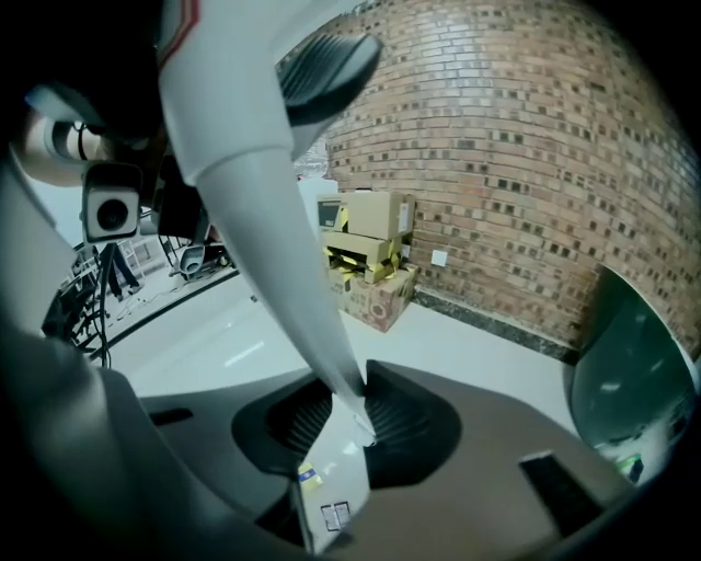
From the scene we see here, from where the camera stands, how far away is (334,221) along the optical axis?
38.44 inches

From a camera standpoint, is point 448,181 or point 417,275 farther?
point 417,275

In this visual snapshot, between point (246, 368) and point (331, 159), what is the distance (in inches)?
64.15

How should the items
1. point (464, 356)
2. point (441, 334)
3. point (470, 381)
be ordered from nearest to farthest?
point (470, 381)
point (464, 356)
point (441, 334)

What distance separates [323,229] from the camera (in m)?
1.069

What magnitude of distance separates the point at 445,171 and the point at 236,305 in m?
1.830

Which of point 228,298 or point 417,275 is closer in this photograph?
point 417,275

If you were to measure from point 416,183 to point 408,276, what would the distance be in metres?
0.578

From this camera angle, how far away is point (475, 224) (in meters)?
0.774

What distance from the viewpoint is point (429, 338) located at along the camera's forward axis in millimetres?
1005

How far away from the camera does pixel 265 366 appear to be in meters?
0.873

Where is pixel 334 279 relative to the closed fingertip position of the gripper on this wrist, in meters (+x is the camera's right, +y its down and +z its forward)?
(-0.093, -0.047, 0.983)

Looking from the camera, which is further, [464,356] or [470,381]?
[464,356]

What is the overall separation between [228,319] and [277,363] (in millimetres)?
642

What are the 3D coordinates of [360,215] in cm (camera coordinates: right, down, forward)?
(6.0, -34.0, 84.2)

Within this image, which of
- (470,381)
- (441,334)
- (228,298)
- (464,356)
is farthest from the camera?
(228,298)

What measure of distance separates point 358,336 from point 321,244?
0.682 m

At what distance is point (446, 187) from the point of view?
31.03 inches

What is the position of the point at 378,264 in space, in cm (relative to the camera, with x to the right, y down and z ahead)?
(15.0, -7.5, 84.4)

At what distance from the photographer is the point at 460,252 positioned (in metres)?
0.902

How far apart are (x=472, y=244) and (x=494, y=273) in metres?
0.227

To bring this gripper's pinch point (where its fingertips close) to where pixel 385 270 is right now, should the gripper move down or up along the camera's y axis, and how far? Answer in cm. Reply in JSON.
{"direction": "up", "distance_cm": 10.4}

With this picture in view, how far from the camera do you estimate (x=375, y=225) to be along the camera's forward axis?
0.815 m

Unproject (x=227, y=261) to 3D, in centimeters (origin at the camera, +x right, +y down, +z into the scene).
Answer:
(-161.4, -23.4, 187.7)

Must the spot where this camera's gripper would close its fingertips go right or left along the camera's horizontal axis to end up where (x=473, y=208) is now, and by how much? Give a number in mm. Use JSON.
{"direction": "right", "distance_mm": 696}

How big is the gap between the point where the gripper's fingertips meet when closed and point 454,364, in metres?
1.053

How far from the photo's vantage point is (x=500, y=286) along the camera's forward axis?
31.96 inches
